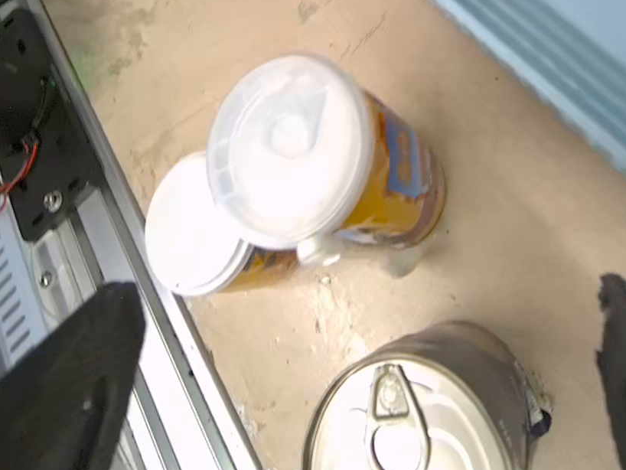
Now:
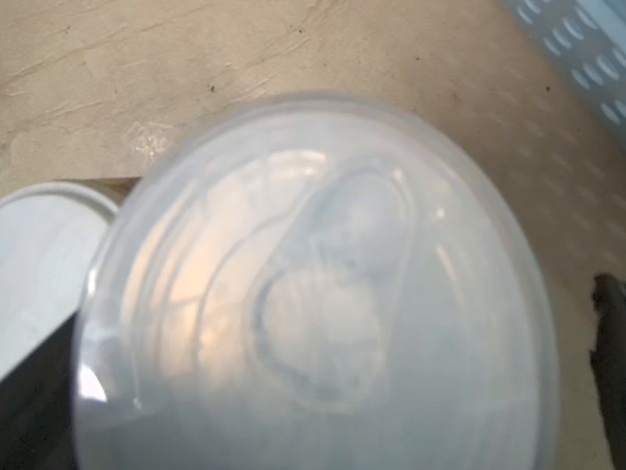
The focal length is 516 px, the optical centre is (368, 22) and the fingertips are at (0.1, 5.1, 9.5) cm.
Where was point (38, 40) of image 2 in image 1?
[188, 101]
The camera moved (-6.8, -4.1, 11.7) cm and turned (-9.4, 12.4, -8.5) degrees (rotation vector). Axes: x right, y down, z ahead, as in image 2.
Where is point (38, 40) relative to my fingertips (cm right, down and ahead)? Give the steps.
Match in image 1: (188, 101)
Lens distortion: small, but non-square pixels can throw off triangulation
Estimated depth: about 23.9 cm
Right of the camera = (x - centre x) * depth / focal length = (38 - 368) * 23.9 / 516 = -15.3 cm
Down from the camera = (y - centre y) * depth / focal length = (40 - 22) * 23.9 / 516 = 0.8 cm
From the fingertips = (right, down, depth) - fingertips = (-15.3, 0.8, 23.9) - (0.1, 5.1, 9.5) = (-15.4, -4.3, 14.4) cm
Is that point where the fingertips would close? no
